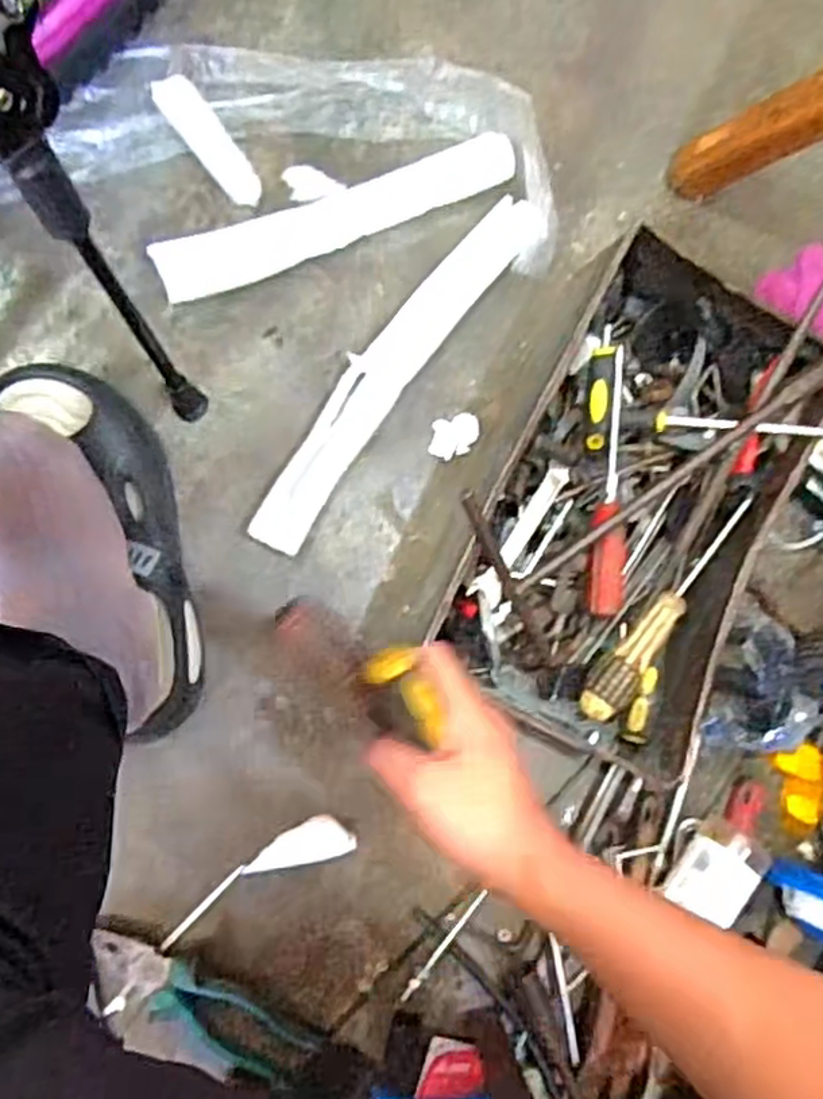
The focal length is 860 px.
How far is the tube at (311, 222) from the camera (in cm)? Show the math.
Edges: (159, 279), (516, 159)
True size ≈ 29.5 cm
Size in the image = √((516 − 159)² + (279 − 159)²) = 377 px
Distance = focal length × true size / size in the image = 860 × 29.5 / 377 = 67.3 cm
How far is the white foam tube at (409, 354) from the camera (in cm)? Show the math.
Edges: (513, 200), (258, 542)
True size ≈ 33.4 cm
Size in the image = √((513 − 258)² + (542 − 200)²) = 427 px
Distance = focal length × true size / size in the image = 860 × 33.4 / 427 = 67.3 cm
